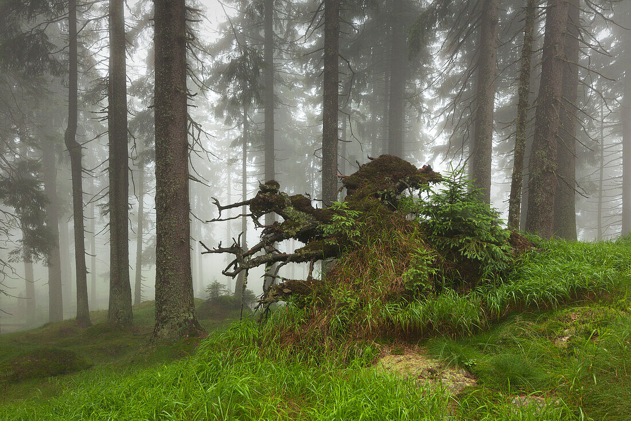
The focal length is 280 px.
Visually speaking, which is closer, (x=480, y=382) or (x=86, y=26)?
(x=480, y=382)

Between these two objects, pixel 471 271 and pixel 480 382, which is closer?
pixel 480 382

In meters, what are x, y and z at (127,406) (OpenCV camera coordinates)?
(-1.97, 2.04, 2.93)

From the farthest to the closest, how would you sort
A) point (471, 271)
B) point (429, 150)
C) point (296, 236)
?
point (429, 150), point (296, 236), point (471, 271)

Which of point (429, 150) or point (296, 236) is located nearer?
point (296, 236)

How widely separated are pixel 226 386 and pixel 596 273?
4.55 m

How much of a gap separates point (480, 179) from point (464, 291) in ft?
19.9

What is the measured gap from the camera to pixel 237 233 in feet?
103

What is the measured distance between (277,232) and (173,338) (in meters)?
3.06

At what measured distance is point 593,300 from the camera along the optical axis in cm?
338

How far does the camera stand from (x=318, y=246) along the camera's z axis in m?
4.49

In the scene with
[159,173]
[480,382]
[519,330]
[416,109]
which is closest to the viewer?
[480,382]

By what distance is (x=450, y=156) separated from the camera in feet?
71.9

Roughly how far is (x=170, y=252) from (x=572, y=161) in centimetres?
1150

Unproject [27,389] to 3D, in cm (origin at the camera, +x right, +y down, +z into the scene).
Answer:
(-469, 292, 457)

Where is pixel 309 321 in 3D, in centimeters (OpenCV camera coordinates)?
(-8, 144, 362)

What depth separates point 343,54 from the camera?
14727 mm

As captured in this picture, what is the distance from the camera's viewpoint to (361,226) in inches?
175

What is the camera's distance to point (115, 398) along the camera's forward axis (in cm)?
320

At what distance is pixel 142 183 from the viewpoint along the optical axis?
18703 mm

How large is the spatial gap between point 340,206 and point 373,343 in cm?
215

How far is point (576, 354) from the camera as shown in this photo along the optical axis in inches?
98.7

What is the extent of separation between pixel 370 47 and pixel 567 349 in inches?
637
